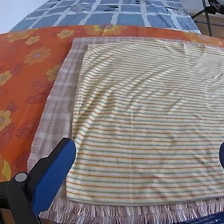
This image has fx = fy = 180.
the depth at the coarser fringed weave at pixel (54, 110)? It's roughly 37.6 cm from the lens.
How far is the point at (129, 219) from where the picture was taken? The camera is 24.2 cm from the point at (129, 219).
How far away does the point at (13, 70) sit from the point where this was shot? Roughly 49.8 cm from the viewpoint.
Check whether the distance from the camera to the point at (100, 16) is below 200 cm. Yes
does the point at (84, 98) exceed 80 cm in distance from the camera No
